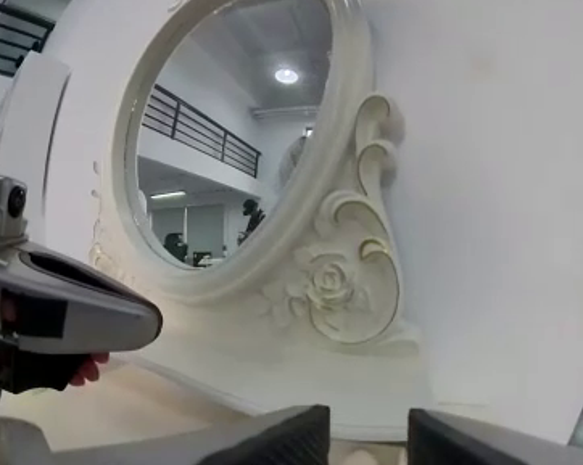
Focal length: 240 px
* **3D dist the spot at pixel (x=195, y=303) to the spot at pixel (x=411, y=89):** 16.8 in
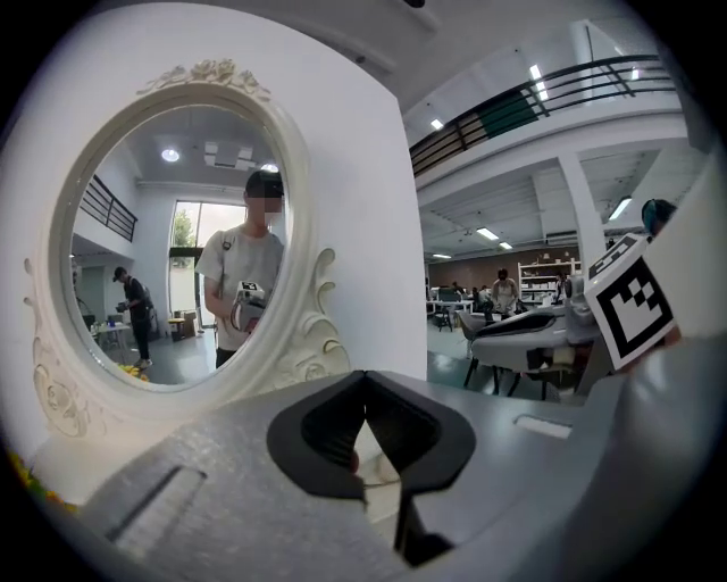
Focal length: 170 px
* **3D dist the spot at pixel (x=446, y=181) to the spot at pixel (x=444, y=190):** 5.4 in
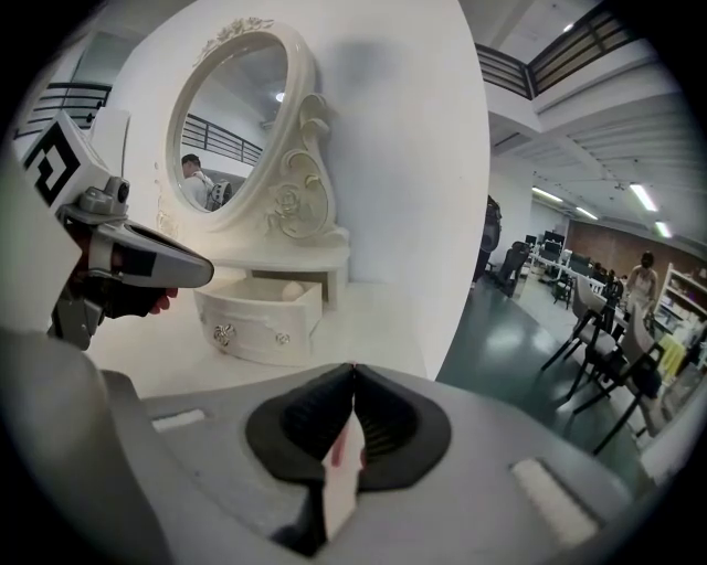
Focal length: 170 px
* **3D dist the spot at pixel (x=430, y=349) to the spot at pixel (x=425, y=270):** 9.7 in
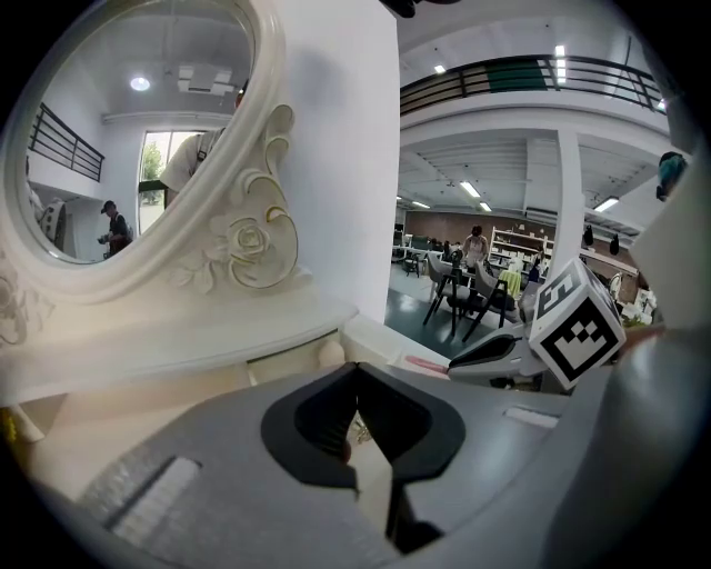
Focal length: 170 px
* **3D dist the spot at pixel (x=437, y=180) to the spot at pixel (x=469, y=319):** 124.1 in
